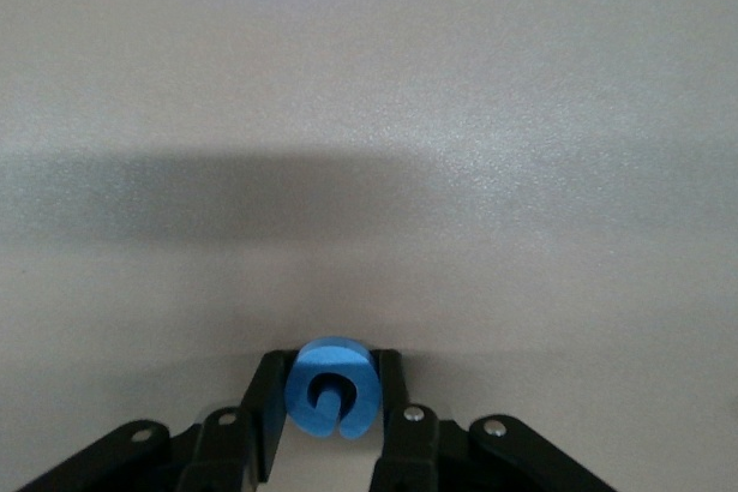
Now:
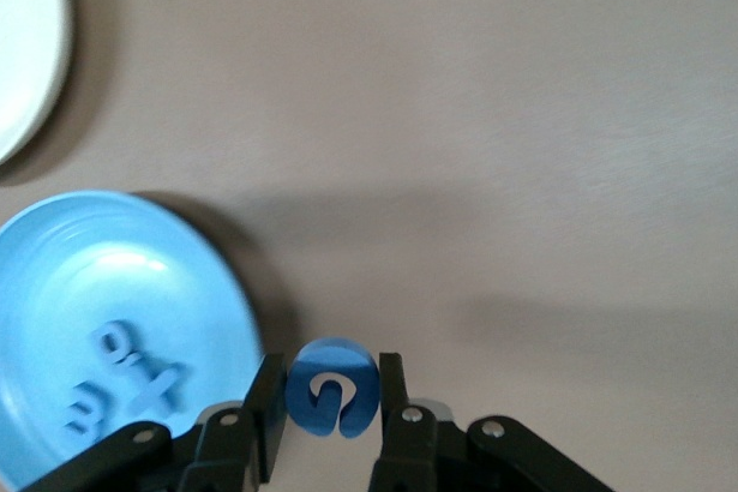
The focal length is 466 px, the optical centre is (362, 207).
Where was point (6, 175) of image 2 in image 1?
out of view
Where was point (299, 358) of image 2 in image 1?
moved
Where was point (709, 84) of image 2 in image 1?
[83, 74]
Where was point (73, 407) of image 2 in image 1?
out of view
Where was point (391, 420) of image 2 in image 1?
on the gripper
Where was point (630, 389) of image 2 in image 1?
out of view
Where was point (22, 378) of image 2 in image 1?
out of view
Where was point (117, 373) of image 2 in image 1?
out of view
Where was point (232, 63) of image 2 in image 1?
out of view
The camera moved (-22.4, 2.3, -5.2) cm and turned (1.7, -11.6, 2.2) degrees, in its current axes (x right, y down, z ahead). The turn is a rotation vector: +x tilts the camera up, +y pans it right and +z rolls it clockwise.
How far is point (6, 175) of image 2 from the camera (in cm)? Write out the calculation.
In image 1: out of view, so can't triangulate
Estimated depth ≈ 29.9 cm
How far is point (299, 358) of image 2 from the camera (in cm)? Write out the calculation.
In image 1: it moved, so can't triangulate
Estimated depth ≈ 14.1 cm
